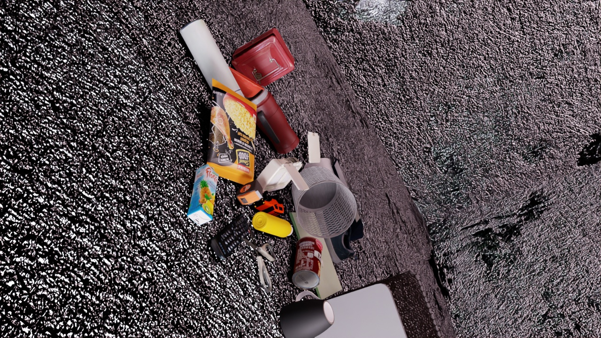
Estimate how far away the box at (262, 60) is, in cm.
129.6
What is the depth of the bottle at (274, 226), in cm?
104.6
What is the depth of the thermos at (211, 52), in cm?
107.2
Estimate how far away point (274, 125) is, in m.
1.202
